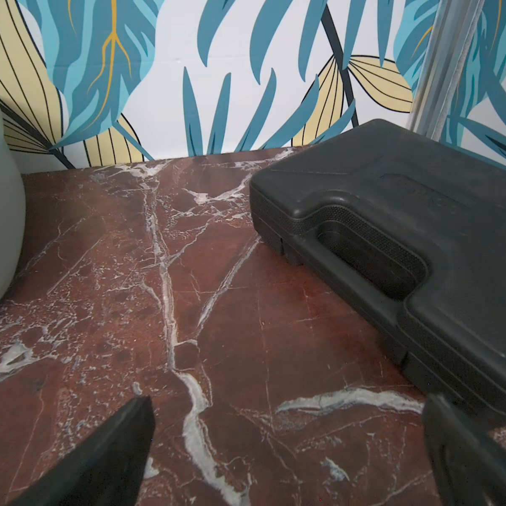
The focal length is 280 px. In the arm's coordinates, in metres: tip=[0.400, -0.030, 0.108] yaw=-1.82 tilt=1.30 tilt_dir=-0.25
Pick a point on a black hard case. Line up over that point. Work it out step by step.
Black hard case: pixel (465, 257)
Going straight down, the gripper lands at: (287, 480)
Offset right in the image ≈ 0.111 m
Offset up in the image ≈ 0.094 m
Image right, in the arm's axes = (cos(yaw), sin(yaw)) = (cos(-1.82), sin(-1.82)) = (-0.247, -0.969)
Image up, in the arm's axes = (-sin(yaw), cos(yaw)) = (0.969, -0.247)
Move = offset right * image right + offset up * image up = 0.111 * (-0.247, -0.969) + 0.094 * (0.969, -0.247) = (0.064, -0.131) m
Target = tip + move = (0.400, -0.030) + (0.064, -0.131) = (0.464, -0.161) m
Distance to move = sqrt(0.064^2 + (-0.131)^2) = 0.146 m
Lined up already (within 0.02 m)? 0.146 >= 0.02, so no
